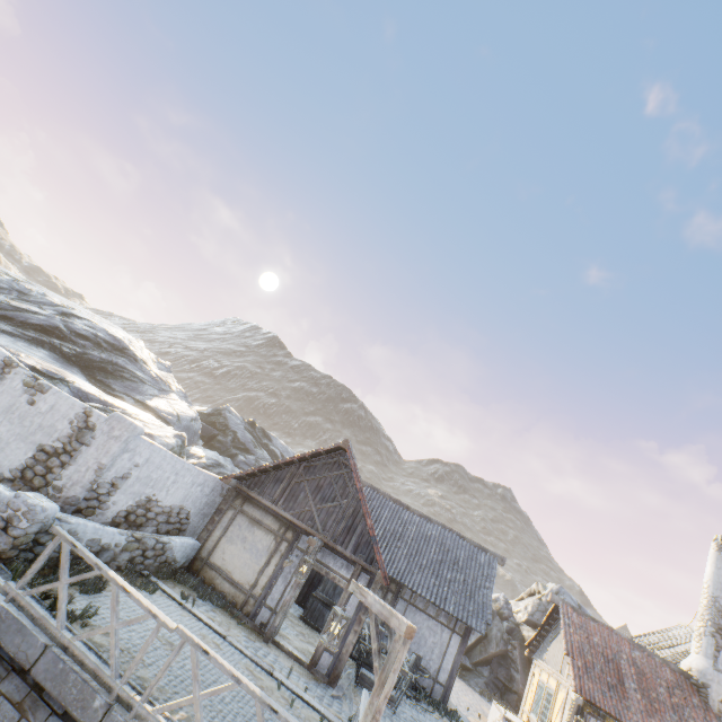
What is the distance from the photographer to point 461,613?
14297mm

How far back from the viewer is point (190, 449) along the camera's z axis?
23.0 m

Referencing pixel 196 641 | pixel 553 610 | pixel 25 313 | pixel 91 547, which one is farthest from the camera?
pixel 25 313

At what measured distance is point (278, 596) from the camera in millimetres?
11008

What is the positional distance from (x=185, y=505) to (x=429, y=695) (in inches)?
452

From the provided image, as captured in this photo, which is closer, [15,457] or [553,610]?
[15,457]

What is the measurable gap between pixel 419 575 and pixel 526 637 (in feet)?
40.3

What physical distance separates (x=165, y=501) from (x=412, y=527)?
11352mm

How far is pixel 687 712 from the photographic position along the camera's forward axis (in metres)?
14.2

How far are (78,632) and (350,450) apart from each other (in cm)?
753

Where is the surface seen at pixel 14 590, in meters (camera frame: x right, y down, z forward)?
(-5.83, 3.86, 6.07)

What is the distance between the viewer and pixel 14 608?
5.98 m

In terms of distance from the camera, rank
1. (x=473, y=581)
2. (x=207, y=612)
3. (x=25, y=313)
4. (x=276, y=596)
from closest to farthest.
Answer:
(x=207, y=612)
(x=276, y=596)
(x=473, y=581)
(x=25, y=313)

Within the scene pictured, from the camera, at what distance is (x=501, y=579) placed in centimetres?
7369

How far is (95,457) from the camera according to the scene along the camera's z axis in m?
8.34

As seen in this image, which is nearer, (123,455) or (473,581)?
(123,455)

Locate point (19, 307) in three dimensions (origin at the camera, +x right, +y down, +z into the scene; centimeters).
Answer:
(-1741, -273, 1842)

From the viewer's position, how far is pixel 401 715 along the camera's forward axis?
10.9 meters

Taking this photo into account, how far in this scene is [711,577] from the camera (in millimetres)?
16984

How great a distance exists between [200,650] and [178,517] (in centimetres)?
644

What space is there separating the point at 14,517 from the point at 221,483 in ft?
19.7

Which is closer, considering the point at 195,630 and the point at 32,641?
the point at 32,641

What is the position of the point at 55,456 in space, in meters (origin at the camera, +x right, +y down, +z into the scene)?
(-7.08, 2.21, 8.38)
